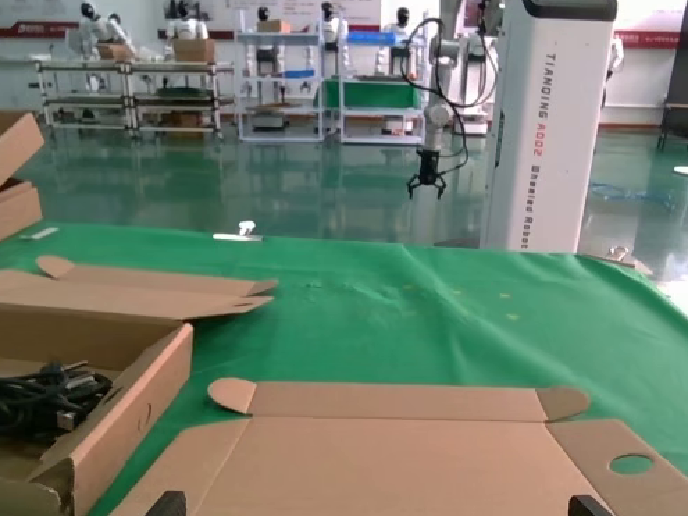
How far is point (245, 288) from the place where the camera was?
64.2cm

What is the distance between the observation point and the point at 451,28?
1947 mm

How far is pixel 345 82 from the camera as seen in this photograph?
411.7 cm

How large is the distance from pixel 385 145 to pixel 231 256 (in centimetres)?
370.4

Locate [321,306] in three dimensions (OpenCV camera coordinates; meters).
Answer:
(-0.026, 0.057, 0.631)

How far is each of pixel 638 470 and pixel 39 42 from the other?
17.331 feet

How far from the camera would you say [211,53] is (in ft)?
13.946

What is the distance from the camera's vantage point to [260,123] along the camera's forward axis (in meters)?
4.472

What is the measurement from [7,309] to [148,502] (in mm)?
267

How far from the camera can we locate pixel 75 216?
2.715m

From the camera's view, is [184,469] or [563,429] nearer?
[184,469]

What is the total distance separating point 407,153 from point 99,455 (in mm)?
4001

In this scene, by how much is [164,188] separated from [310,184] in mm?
856

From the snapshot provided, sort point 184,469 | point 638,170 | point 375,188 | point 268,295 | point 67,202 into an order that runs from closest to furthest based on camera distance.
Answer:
1. point 184,469
2. point 268,295
3. point 67,202
4. point 375,188
5. point 638,170

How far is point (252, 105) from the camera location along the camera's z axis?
14.599ft

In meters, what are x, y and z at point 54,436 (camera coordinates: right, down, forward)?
(-0.203, 0.125, 0.380)

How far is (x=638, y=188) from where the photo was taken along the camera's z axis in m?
3.520

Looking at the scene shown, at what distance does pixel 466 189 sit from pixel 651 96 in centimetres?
247.7

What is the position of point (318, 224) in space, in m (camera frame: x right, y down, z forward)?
(-0.124, -0.164, 2.740)

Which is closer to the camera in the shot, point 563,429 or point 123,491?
point 123,491

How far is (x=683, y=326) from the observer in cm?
60.5

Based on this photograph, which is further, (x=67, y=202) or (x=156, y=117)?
(x=156, y=117)

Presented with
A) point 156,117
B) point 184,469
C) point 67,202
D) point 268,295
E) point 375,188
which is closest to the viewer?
point 184,469
